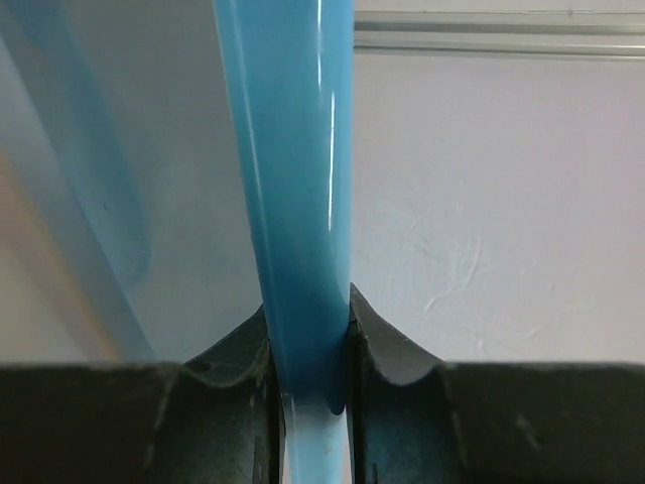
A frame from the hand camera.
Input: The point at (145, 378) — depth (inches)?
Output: approximately 1.4 inches
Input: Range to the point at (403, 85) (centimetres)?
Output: approximately 40.5 centimetres
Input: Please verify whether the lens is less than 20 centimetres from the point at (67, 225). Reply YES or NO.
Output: NO
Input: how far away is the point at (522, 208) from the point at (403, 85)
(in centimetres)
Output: approximately 17.2 centimetres
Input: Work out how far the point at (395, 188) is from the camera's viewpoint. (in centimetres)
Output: approximately 40.8 centimetres
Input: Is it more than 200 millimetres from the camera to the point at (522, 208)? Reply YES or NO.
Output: YES
